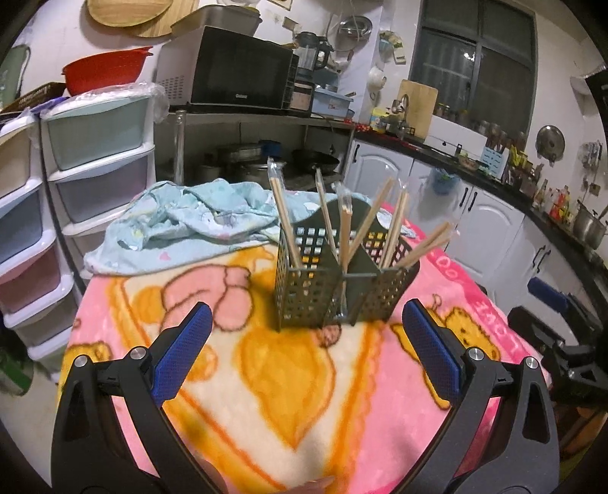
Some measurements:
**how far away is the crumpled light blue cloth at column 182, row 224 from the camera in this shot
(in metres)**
0.389 m.

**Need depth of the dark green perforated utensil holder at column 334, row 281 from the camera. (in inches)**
10.3 in.

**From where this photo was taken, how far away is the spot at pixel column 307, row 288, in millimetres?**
261 mm.

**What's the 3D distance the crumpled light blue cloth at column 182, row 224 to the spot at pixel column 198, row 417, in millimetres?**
323 mm.

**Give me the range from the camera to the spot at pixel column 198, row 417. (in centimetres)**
17.2 cm.

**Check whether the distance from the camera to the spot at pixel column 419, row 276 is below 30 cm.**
No.

